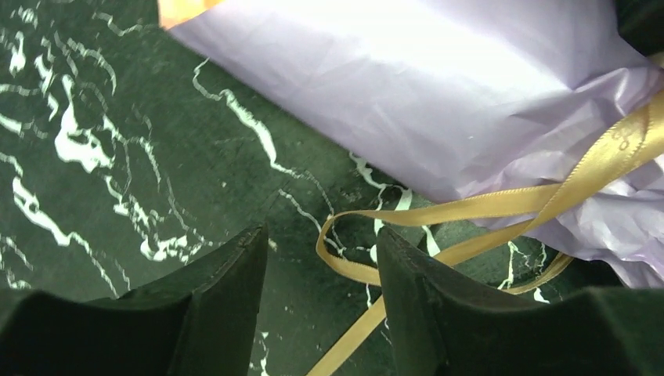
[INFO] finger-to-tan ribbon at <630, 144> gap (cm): 11.1
